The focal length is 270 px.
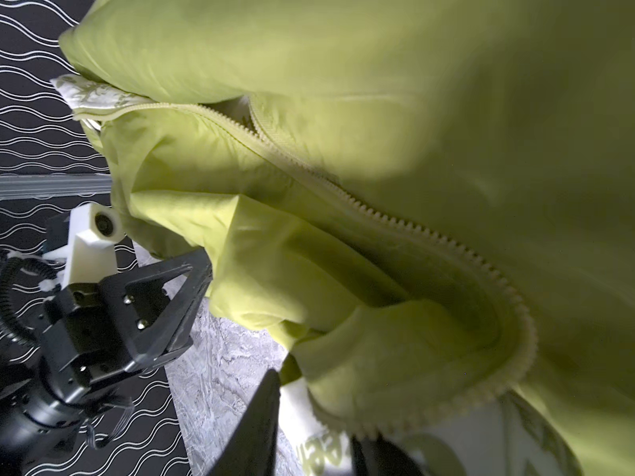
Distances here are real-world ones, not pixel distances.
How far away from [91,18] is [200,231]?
0.17 metres

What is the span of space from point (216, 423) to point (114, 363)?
30.1 cm

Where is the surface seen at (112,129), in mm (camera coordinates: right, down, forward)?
(-199, -99, 253)

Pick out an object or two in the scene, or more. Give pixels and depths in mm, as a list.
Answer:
- open zipper [399, 222]: 134 mm

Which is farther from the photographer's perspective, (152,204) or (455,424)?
(152,204)

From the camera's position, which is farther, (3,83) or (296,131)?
(3,83)

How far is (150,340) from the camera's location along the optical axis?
18.4cm

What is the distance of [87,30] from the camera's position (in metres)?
0.19

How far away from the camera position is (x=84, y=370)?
0.17 metres

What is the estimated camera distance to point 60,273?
21.2cm

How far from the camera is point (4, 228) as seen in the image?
1.837 feet

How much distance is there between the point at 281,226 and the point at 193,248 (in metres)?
0.12

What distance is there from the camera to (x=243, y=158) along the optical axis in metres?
0.18

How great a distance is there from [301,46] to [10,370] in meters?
0.29

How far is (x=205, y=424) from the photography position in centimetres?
45.4

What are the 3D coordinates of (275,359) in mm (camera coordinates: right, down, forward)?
(-42, 112, 265)

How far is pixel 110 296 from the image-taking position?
194 millimetres

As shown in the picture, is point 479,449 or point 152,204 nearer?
point 479,449
